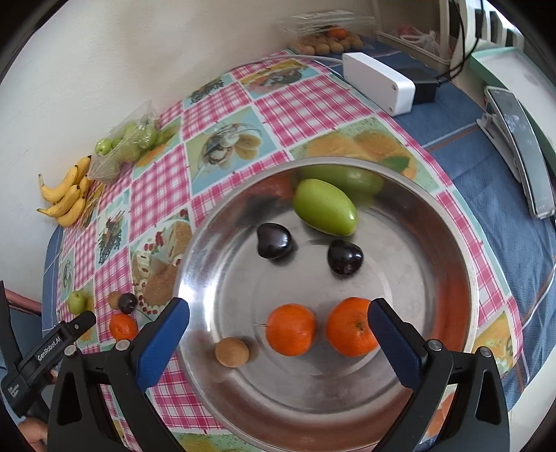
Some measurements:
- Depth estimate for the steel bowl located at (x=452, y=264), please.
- 11.2 cm
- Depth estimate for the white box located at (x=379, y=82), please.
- 17.5 cm
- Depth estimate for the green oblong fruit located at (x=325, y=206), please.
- 14.8 cm
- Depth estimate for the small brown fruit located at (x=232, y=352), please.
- 14.4 cm
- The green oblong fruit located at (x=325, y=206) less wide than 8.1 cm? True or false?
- true
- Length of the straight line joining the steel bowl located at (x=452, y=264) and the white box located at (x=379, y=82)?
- 20.8 cm
